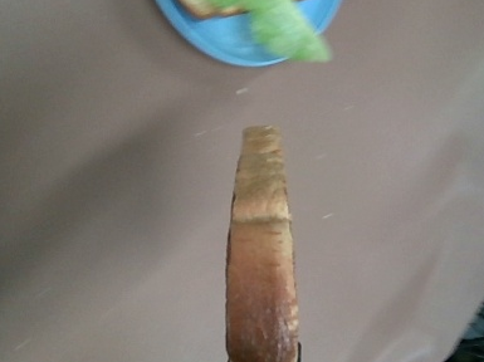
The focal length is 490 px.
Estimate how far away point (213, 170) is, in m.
0.449
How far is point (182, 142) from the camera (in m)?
0.422
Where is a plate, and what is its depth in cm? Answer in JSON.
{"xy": [223, 38], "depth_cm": 40.4}
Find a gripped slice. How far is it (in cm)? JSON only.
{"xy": [262, 292], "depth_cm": 12.6}
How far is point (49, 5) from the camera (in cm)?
33.0
